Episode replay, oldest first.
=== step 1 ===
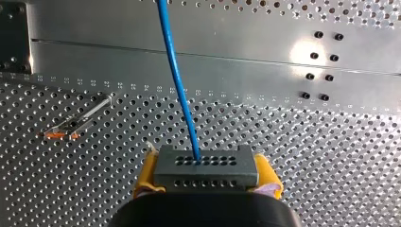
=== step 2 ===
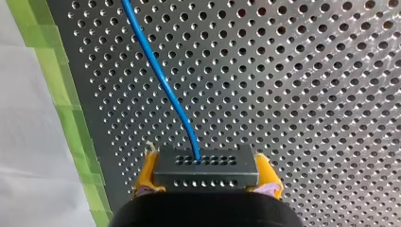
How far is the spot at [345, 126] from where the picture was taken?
35.2 cm
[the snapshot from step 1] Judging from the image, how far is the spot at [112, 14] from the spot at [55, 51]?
10.2 cm
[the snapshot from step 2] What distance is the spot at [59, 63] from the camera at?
36.0 cm
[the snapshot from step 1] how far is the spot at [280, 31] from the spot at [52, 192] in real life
45.6 cm
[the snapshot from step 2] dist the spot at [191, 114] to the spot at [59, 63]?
17.7 cm
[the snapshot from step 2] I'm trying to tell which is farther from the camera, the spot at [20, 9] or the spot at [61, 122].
The spot at [61, 122]
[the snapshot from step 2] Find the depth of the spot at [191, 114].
37.1 cm
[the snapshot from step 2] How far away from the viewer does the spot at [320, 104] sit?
34.1 cm
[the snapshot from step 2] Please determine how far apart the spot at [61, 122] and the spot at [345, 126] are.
38.6 cm
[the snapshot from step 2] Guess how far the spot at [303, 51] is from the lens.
30.6 cm
